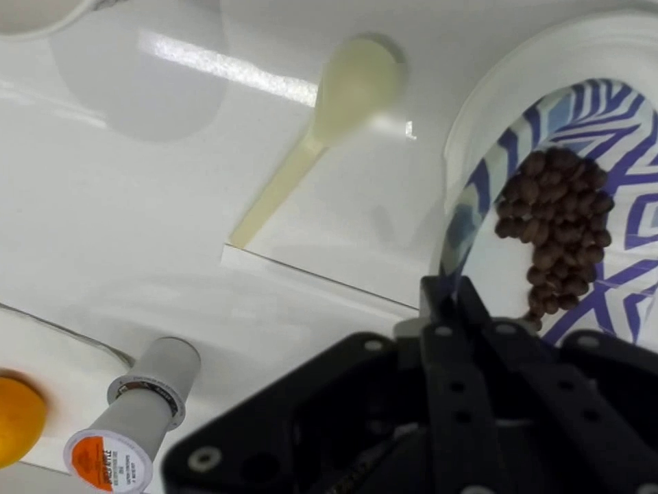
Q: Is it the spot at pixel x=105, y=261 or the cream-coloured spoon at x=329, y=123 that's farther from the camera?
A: It would be the spot at pixel x=105, y=261.
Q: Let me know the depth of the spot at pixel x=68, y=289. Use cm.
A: The spot at pixel x=68, y=289 sits about 36.1 cm away.
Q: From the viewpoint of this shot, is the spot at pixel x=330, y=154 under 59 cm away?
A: Yes.
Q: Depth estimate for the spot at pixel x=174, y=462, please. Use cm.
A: Estimated at 8.5 cm.
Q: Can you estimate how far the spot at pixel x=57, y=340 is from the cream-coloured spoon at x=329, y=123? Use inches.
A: 10.5 in or so.
